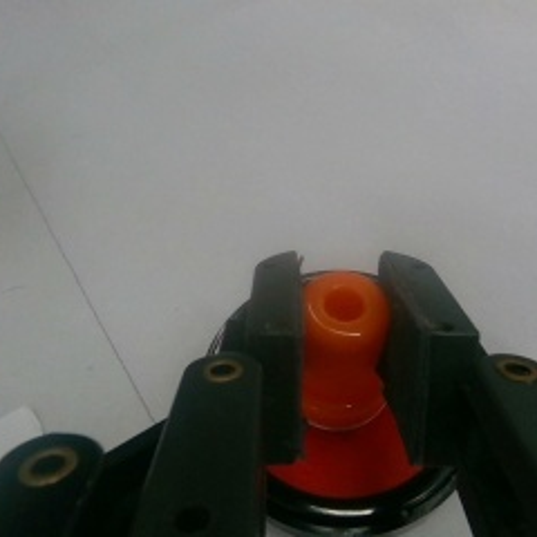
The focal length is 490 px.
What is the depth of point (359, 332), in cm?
9.0
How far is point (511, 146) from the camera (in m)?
0.191
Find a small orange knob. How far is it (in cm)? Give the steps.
Location: (345, 300)
Opposite edges: (343, 429), (347, 274)
Apparent size = sqrt((347 - 343)**2 + (429 - 274)**2) = 155 px
True size ~ 3.0 cm
Distance from the camera = focal length * true size / apparent size = 490 * 3.0 / 155 = 9.5 cm
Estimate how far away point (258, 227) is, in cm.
17.1
